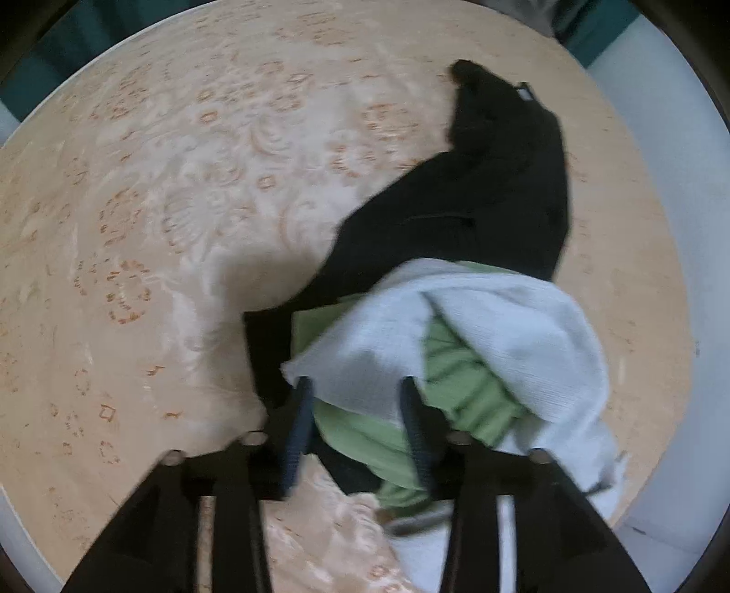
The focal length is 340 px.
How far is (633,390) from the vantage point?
0.265 meters

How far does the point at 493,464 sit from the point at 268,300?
206mm

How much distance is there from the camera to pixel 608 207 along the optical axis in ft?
0.958

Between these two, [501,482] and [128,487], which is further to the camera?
[128,487]

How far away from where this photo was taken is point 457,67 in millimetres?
284

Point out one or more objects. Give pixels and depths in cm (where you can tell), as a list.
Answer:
- green garment [456,379]
- sweater [502,329]
- black garment [479,183]: 26.3 cm

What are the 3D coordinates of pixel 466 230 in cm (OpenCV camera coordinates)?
(7.7, -6.3, 25.2)

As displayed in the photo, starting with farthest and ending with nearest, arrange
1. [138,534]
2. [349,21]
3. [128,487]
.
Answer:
[349,21] → [128,487] → [138,534]

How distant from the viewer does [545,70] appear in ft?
1.027

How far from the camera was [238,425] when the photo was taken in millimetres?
227

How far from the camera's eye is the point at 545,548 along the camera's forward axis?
45 mm

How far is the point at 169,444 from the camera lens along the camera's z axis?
0.217 m

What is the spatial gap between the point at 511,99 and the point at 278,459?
0.380 meters

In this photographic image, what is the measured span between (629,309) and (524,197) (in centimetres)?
16.7

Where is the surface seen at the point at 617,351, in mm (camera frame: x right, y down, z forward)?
(247, 39, 268)

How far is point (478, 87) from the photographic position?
28.5cm

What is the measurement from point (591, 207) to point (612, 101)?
0.764 ft

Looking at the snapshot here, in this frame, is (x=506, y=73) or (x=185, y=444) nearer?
(x=185, y=444)
